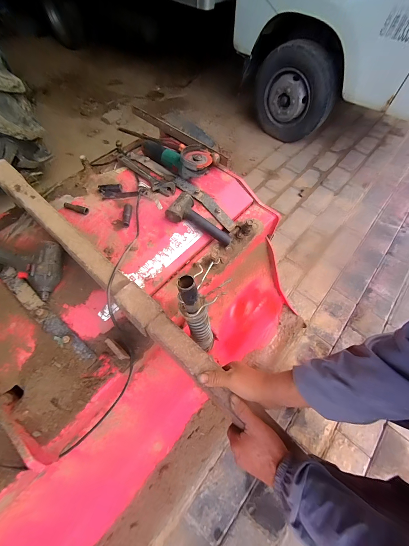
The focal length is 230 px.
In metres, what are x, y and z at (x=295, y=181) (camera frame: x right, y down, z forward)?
(0.753, -0.753, 1.937)

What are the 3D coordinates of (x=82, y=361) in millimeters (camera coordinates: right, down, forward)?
(-292, 210, 559)

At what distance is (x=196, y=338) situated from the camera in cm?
55.2

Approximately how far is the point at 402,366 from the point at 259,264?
0.714 metres

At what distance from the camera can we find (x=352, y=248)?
156.1 centimetres

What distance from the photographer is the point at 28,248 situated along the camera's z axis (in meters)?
0.689

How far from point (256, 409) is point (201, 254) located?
46.1cm

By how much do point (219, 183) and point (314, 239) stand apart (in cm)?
98.0

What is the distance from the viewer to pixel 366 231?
1676 mm

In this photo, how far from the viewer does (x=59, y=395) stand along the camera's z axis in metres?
0.525

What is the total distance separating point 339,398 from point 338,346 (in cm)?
100.9

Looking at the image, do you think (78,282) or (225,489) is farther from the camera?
(225,489)

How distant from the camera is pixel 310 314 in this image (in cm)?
127.0

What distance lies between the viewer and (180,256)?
720 millimetres

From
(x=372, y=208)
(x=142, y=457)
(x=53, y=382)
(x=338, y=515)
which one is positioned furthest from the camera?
(x=372, y=208)

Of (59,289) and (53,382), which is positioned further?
(59,289)

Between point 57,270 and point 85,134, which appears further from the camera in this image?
point 85,134

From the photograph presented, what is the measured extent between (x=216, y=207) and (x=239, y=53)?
225.1 cm

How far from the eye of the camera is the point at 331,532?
27.4cm

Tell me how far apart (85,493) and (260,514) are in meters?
0.627

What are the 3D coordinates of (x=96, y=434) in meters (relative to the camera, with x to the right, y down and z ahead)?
(-0.295, 0.442, 0.642)

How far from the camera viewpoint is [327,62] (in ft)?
5.551

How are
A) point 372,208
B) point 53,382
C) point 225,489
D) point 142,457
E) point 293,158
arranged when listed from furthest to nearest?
1. point 293,158
2. point 372,208
3. point 225,489
4. point 142,457
5. point 53,382
